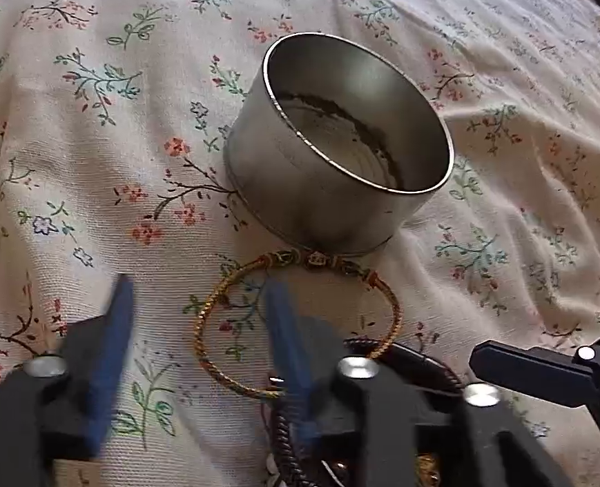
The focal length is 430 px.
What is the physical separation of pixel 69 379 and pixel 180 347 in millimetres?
74

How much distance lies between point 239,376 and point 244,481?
0.039 m

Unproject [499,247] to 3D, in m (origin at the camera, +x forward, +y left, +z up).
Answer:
(0.230, -0.117, -0.006)

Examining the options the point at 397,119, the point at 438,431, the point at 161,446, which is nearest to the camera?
the point at 438,431

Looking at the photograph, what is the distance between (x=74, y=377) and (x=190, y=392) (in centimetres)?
7.1

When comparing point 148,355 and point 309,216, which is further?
point 309,216

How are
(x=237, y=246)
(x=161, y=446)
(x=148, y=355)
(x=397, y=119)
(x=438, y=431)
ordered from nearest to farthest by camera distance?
(x=438, y=431)
(x=161, y=446)
(x=148, y=355)
(x=237, y=246)
(x=397, y=119)

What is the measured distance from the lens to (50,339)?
0.380 feet

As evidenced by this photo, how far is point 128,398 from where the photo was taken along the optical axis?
113 mm

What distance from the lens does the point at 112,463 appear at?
0.324 ft

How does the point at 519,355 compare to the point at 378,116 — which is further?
the point at 378,116

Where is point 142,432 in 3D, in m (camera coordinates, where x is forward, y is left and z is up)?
(0.109, 0.042, -0.056)

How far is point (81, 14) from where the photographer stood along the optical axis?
202 mm

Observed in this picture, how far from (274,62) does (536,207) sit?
0.196m

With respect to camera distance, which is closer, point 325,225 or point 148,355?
point 148,355

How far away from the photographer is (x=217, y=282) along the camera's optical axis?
0.526ft

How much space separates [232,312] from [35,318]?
72 mm

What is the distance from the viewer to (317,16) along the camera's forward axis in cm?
27.1

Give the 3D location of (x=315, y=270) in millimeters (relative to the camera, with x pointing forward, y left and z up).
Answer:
(187, -7, -12)

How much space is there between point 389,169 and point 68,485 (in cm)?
21.1

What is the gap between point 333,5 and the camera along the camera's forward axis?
28.4 centimetres

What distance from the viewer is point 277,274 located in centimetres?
17.7

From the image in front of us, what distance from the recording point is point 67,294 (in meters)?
0.123
